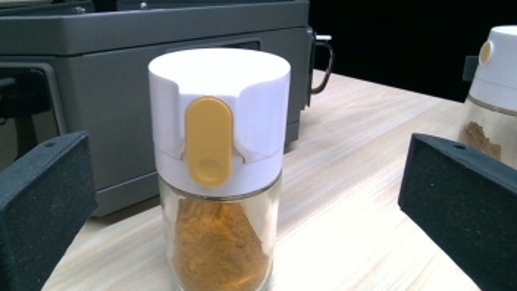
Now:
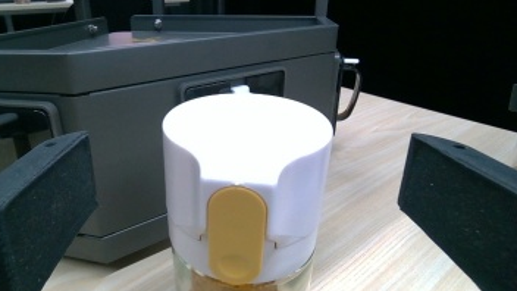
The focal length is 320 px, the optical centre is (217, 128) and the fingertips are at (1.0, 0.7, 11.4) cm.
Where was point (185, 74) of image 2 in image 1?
[170, 40]
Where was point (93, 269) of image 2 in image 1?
[88, 224]
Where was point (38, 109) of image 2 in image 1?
[36, 68]
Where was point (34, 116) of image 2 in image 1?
[32, 77]
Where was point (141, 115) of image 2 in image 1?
[131, 76]
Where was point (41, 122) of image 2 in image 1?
[39, 82]
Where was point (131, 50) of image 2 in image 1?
[121, 16]
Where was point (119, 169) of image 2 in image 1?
[112, 127]
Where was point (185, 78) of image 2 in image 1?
[171, 44]
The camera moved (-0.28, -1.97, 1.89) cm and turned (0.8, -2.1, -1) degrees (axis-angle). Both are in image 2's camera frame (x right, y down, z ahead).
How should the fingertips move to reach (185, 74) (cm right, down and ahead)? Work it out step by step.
Same point in image 1: (170, 40)
Lens distortion: small
Corrected for the turn = (170, 40) rotated by (-0.8, 2.1, 1) degrees = (184, 44)
Parallax in y = 44 - 74 = -30 px
Pixels from centre = 44 - 128 = -84 px
Depth = (focal length * move down - pixels from centre * move ahead) / parallax = (320 * (-1.97) - (-84) * 1.89) / (-30) = (-630.4 - (-158.76)) / (-30) = -471.64 / (-30) = 15.7 cm
Right of the camera = (x - centre x) * depth / focal length = (185 - 217) * 15.7 / 320 = -1.6 cm
Down from the camera = (y - centre y) * depth / focal length = (74 - 128) * 15.7 / 320 = -2.6 cm
From the fingertips = (right, down, depth) - fingertips = (-1.6, -2.6, 15.7) - (1.0, 0.7, 11.4) = (-2.6, -3.3, 4.3) cm
Between the fingers? no
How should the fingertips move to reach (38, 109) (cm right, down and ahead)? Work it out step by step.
Same point in image 1: (36, 68)
Lens distortion: small
Corrected for the turn = (36, 68) rotated by (-0.8, 2.1, 1) degrees = (53, 71)
Parallax in y = 71 - 109 = -38 px
Pixels from centre = 71 - 128 = -57 px
Depth = (focal length * move down - pixels from centre * move ahead) / parallax = (320 * (-1.97) - (-57) * 1.89) / (-38) = (-630.4 - (-107.73)) / (-38) = -522.67 / (-38) = 13.8 cm
Right of the camera = (x - centre x) * depth / focal length = (38 - 217) * 13.8 / 320 = -7.7 cm
Down from the camera = (y - centre y) * depth / focal length = (109 - 128) * 13.8 / 320 = -0.8 cm
From the fingertips = (right, down, depth) - fingertips = (-7.7, -0.8, 13.8) - (1.0, 0.7, 11.4) = (-8.7, -1.5, 2.4) cm
Between the fingers? no
